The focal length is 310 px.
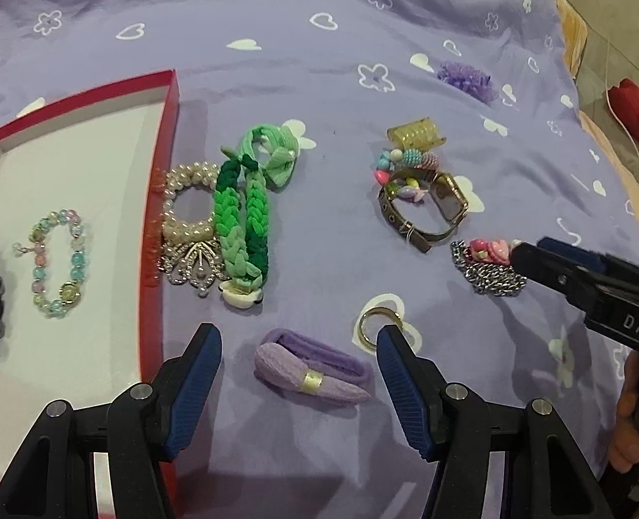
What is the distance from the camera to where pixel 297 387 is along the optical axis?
11.7 cm

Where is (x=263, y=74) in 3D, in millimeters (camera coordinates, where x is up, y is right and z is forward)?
(167, -49, 244)

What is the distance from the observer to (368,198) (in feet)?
0.67

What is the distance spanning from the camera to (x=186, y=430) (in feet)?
0.24

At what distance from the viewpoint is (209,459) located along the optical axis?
0.350 ft

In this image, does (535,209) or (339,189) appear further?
(535,209)

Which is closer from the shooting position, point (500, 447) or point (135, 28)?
point (500, 447)

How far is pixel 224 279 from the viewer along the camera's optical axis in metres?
0.15

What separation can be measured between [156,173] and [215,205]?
0.127ft

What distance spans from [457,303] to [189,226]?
16.2cm

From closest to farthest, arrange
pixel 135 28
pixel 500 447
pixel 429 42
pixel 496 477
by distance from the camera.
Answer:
pixel 500 447 → pixel 496 477 → pixel 135 28 → pixel 429 42

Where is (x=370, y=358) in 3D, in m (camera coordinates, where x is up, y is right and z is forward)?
(-0.048, 0.025, 0.147)

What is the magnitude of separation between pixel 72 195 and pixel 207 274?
11.7cm

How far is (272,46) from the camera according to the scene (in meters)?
0.27

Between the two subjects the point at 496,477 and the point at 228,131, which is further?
the point at 228,131

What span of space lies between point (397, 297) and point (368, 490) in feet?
0.34

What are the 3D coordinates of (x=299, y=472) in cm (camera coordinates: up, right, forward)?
(-8.9, -0.7, 10.8)

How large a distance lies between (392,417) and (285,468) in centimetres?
5.4

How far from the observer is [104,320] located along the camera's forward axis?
5.02 inches

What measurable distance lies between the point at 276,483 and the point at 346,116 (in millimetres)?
254

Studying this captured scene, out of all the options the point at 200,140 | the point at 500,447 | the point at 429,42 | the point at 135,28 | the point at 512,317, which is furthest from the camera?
the point at 429,42

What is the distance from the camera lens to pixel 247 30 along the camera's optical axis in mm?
274

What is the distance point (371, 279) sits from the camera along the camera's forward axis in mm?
173
